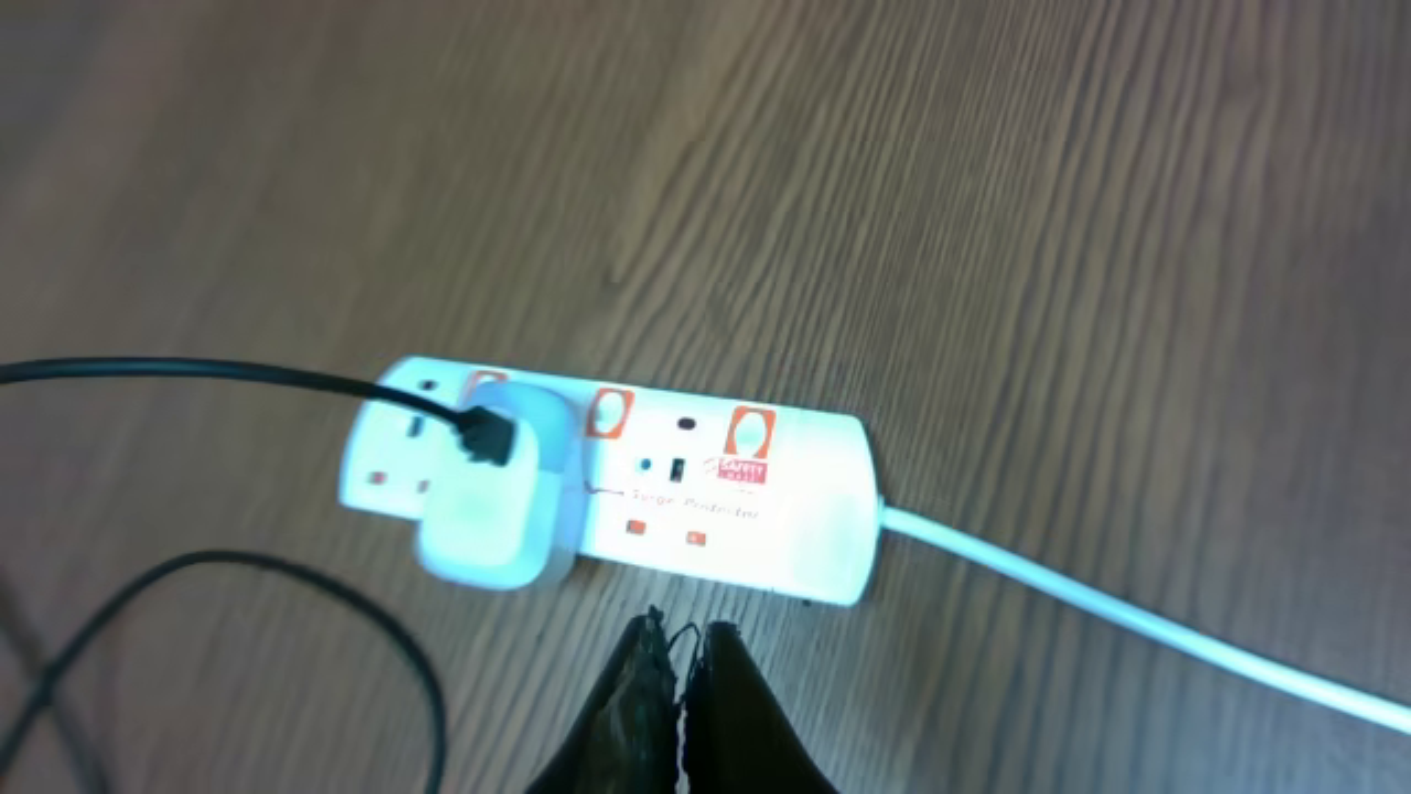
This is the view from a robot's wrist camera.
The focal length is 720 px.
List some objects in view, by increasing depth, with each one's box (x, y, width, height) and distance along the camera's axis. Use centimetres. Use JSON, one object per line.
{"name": "white plug adapter", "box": [417, 382, 169, 207], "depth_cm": 23.4}
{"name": "black cable", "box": [0, 357, 514, 108], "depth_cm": 23.5}
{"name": "white power strip", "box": [340, 357, 540, 247], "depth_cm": 24.5}

